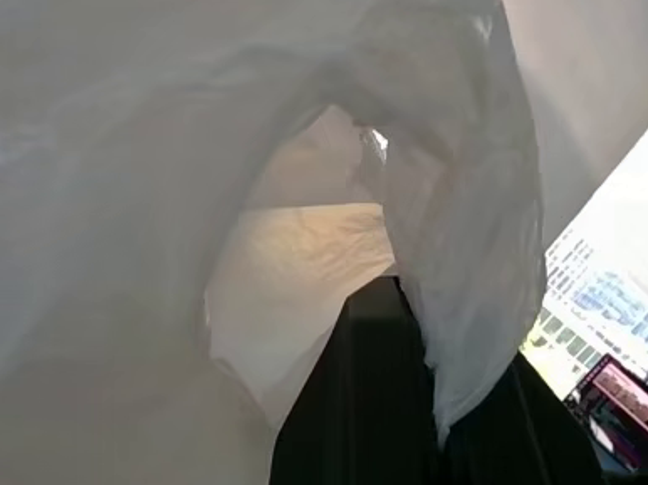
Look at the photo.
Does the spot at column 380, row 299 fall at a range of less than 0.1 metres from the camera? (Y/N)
Y
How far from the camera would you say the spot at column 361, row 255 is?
Approximately 12.7 centimetres
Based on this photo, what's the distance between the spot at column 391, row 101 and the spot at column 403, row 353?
Approximately 3.2 centimetres
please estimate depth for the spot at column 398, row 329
Approximately 7.2 centimetres
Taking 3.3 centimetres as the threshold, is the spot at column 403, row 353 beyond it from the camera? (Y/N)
Y
